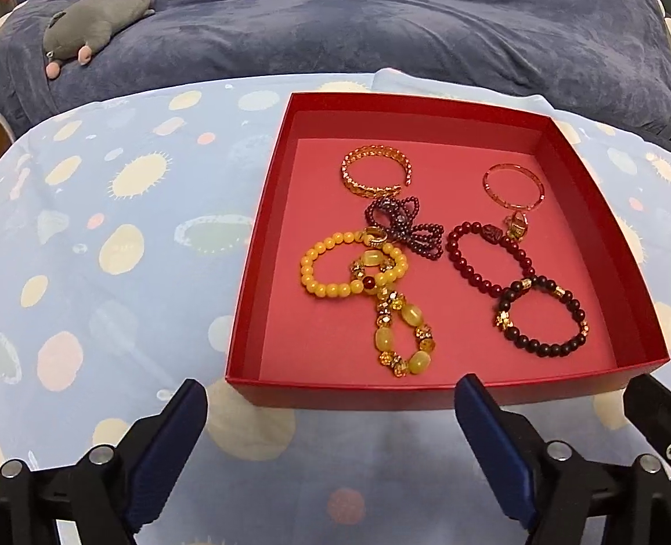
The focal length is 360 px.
[request] Depth reading at the cloth-covered table seen at (94,274)? (in inches)
[reply] The cloth-covered table seen at (94,274) sits about 9.1 in away.
[request] Depth reading at the spot at pixel (435,136)? (in inches)
[reply] The spot at pixel (435,136) sits about 11.9 in away.
[request] Depth reading at the shallow red box seen at (635,274)? (in inches)
[reply] The shallow red box seen at (635,274) sits about 6.7 in away.
[request] Depth reading at the purple beaded bow seen at (399,226)? (in inches)
[reply] The purple beaded bow seen at (399,226) sits about 9.5 in away.
[request] Depth reading at the grey plush toy seen at (94,20)? (in inches)
[reply] The grey plush toy seen at (94,20) sits about 25.4 in away.
